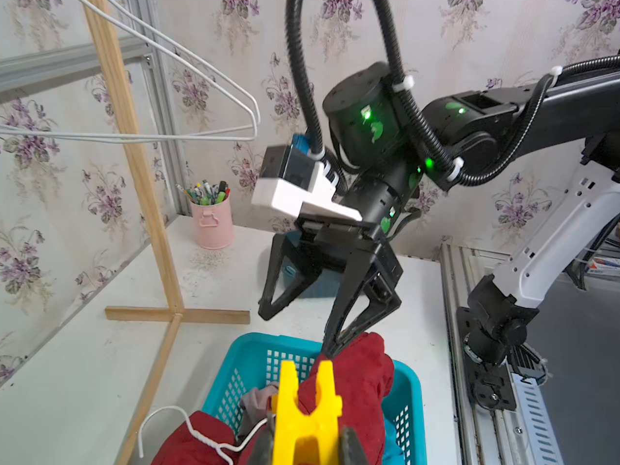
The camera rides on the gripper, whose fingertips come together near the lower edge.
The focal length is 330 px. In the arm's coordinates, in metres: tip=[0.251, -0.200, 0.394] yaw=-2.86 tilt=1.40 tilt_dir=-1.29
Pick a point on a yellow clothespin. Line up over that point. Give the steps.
Yellow clothespin: pixel (306, 434)
Going straight down, the gripper lands at: (309, 443)
Offset right in the image ≈ -0.001 m
Offset up in the image ≈ -0.001 m
Image right, in the arm's axes = (cos(yaw), sin(yaw)) = (cos(-2.86), sin(-2.86)) = (-0.961, -0.278)
Image up, in the arm's axes = (-sin(yaw), cos(yaw)) = (0.278, -0.961)
Move = offset right × image right + offset up × image up = -0.001 × (-0.961, -0.278) + (-0.001) × (0.278, -0.961) = (0.001, 0.001) m
Target = tip + move = (0.251, -0.200) + (0.001, 0.001) = (0.252, -0.199) m
Length of the move = √(0.001² + 0.001²) = 0.001 m
Lined up before the move (within 0.02 m)? 0.001 < 0.02, so yes
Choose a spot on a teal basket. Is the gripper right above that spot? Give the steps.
Teal basket: pixel (257, 352)
Going straight down, the gripper lands at: (309, 443)
Offset right in the image ≈ -0.076 m
Offset up in the image ≈ 0.257 m
Image right, in the arm's axes = (cos(yaw), sin(yaw)) = (cos(-2.86), sin(-2.86)) = (-0.961, -0.278)
Image up, in the arm's axes = (-sin(yaw), cos(yaw)) = (0.278, -0.961)
Move = offset right × image right + offset up × image up = -0.076 × (-0.961, -0.278) + 0.257 × (0.278, -0.961) = (0.144, -0.226) m
Target = tip + move = (0.251, -0.200) + (0.144, -0.226) = (0.395, -0.426) m
Length of the move = √(0.144² + (-0.226)²) = 0.268 m
Lined up (within 0.02 m)? 0.268 ≥ 0.02, so no
